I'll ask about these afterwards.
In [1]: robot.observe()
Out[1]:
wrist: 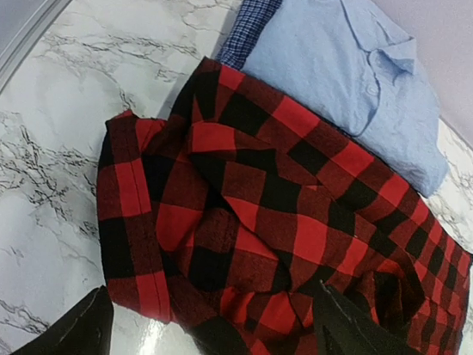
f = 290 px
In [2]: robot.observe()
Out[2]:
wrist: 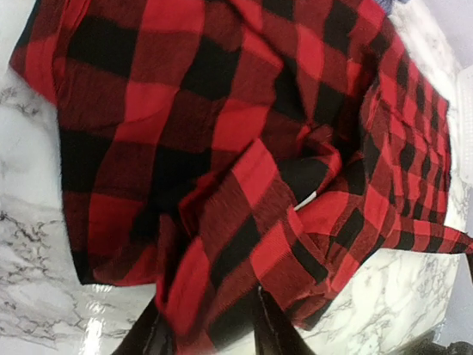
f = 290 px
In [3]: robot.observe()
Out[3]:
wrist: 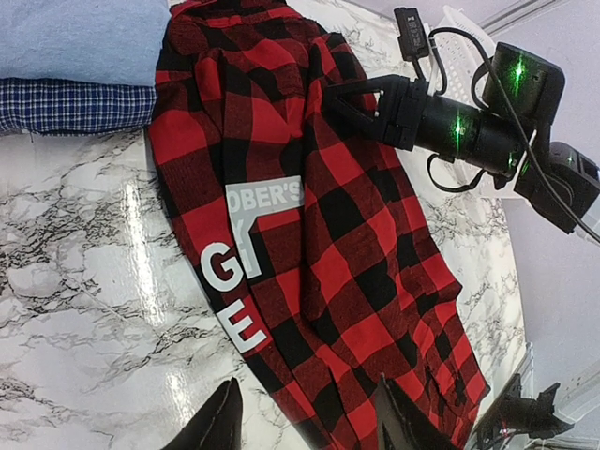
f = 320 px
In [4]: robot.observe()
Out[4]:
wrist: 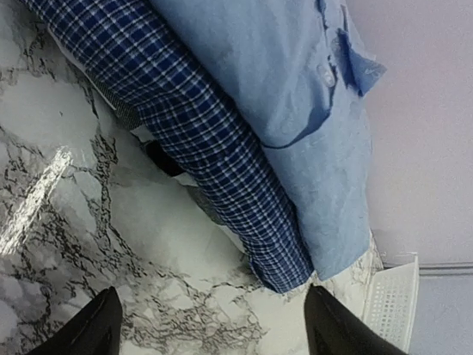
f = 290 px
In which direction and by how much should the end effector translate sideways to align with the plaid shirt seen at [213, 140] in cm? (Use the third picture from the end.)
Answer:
Right: 0.1 cm.
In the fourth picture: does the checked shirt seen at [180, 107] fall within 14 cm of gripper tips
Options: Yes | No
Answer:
Yes
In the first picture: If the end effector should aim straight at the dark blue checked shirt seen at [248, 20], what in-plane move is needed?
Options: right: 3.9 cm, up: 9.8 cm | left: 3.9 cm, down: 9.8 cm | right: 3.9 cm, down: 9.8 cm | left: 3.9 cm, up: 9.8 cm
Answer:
right: 3.9 cm, up: 9.8 cm
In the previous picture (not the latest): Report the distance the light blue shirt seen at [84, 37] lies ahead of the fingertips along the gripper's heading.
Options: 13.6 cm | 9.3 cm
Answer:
9.3 cm
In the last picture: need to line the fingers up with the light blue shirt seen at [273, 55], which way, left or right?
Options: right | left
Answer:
right
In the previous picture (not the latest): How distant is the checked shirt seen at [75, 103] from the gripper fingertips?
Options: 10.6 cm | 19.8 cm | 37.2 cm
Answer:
19.8 cm
